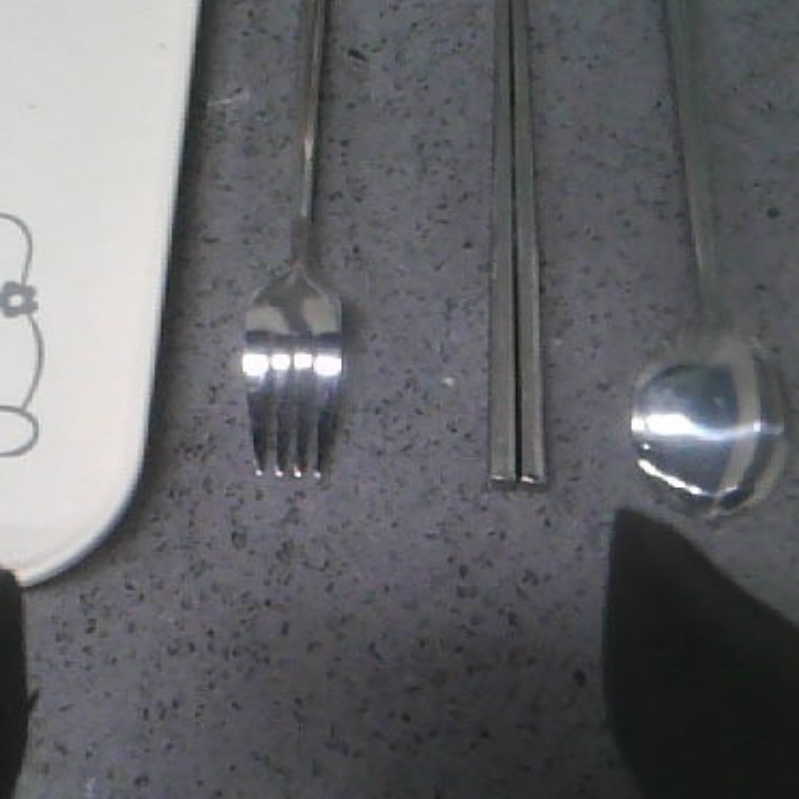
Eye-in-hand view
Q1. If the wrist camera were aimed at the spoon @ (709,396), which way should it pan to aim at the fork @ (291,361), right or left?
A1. Left.

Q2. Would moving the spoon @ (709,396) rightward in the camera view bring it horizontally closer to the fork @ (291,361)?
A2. No.

